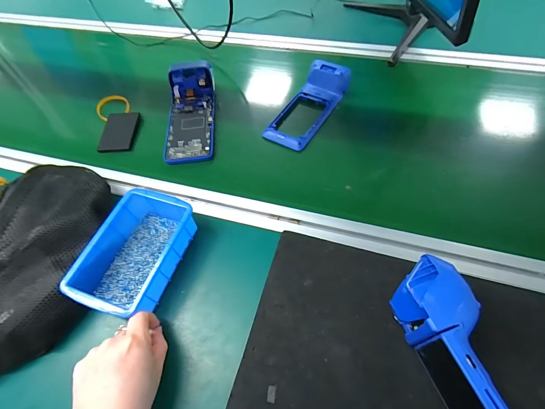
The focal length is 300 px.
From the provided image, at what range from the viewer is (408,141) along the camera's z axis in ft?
2.40

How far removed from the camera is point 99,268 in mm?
369

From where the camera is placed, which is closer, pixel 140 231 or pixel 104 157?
pixel 140 231

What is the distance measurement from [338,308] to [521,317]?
19.9cm

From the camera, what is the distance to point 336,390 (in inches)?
11.57

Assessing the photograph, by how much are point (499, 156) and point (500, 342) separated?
0.39m

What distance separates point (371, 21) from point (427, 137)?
29.6 centimetres

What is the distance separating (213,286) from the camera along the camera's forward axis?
371mm

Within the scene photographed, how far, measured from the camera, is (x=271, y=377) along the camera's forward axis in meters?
0.30

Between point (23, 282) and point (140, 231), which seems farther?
point (140, 231)

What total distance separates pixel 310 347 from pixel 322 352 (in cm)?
1.3

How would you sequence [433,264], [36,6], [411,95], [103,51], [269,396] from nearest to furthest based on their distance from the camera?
[433,264] < [269,396] < [411,95] < [36,6] < [103,51]

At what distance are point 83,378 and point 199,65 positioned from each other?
1.690 feet

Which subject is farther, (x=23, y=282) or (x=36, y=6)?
(x=36, y=6)

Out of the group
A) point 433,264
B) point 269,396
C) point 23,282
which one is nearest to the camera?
point 433,264

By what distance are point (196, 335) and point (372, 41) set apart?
69.8 cm

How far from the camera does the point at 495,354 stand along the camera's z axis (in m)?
0.32

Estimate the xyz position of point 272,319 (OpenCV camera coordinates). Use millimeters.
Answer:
(0, 129, 332)

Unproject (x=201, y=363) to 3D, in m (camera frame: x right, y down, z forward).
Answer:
(-0.078, 0.174, 0.323)

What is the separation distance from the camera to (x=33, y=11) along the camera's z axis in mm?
1253

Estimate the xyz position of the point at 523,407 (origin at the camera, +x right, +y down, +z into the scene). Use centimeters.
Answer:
(24.1, 19.5, 28.4)

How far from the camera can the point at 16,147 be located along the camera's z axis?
4.186ft

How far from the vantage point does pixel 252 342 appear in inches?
12.74
